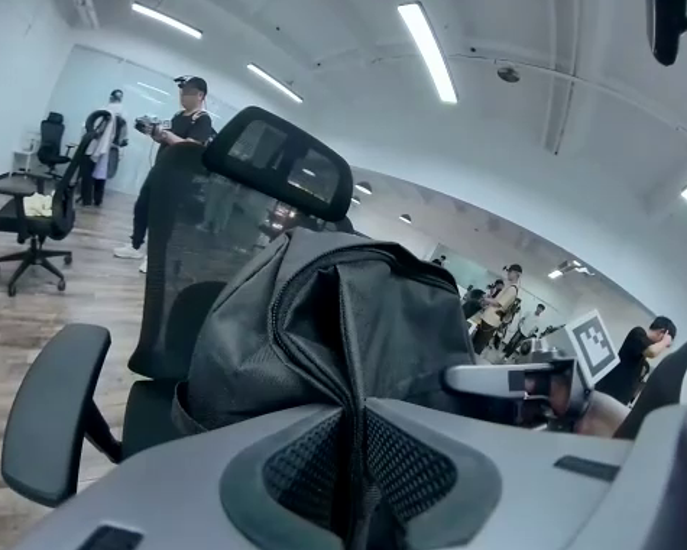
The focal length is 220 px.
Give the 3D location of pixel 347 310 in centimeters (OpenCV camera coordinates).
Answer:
(0.2, 1.8, 11.0)

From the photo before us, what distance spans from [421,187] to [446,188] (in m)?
0.416

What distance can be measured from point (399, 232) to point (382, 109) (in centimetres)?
277.5

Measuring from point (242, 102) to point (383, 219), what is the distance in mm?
4263

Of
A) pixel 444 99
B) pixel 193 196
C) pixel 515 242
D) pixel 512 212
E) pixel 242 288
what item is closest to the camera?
pixel 242 288

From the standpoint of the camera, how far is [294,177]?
521mm

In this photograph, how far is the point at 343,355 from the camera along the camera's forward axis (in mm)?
104

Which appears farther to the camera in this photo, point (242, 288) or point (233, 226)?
point (233, 226)

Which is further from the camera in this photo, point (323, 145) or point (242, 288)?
point (323, 145)

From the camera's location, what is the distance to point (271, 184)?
19.70 inches

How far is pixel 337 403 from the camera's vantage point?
9.4 cm

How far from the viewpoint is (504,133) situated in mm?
2371

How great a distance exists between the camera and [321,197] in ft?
1.838

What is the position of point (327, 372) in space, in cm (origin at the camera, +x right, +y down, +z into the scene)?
(-0.8, 4.6, 9.7)

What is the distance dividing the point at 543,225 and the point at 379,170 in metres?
2.717

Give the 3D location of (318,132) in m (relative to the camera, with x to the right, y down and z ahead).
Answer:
(-0.544, -3.136, 4.386)

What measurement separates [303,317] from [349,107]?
486.0cm

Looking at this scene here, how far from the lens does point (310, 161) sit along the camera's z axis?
20.58 inches

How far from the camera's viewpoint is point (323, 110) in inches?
160.90

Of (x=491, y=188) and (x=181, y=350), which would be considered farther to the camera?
(x=491, y=188)

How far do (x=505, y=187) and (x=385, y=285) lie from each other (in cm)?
350.8

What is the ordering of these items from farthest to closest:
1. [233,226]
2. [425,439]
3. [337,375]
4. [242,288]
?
[233,226] > [242,288] > [337,375] > [425,439]

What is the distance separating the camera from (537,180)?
2263mm
